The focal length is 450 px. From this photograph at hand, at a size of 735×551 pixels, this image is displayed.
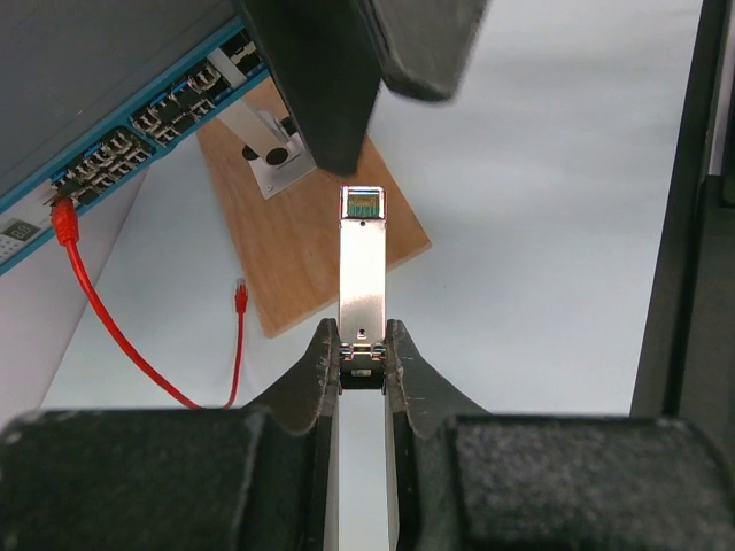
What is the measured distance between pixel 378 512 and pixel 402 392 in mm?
400

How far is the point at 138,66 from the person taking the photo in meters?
0.262

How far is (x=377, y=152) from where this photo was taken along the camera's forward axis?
556 millimetres

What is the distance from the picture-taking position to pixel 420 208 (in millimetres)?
521

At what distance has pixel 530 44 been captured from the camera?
54.5 cm

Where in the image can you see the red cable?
(103, 310)

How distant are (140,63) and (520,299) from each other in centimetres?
37.6

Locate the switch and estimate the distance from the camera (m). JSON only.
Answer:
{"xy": [103, 80], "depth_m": 0.270}

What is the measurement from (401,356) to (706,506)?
8.1cm

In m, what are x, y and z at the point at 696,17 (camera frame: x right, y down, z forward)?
(0.357, -0.287, 0.490)

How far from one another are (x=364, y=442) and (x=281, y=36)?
0.399 meters

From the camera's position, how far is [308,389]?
0.294 ft

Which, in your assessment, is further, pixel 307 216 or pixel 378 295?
pixel 307 216

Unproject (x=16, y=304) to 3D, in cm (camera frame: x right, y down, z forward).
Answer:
(-44.6, 3.2, 55.8)

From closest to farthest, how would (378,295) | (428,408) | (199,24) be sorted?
(428,408), (378,295), (199,24)

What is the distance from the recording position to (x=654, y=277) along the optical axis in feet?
1.384

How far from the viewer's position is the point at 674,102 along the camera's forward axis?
46.8 cm

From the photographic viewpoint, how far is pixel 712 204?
1.387ft

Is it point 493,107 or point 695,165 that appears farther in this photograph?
point 493,107
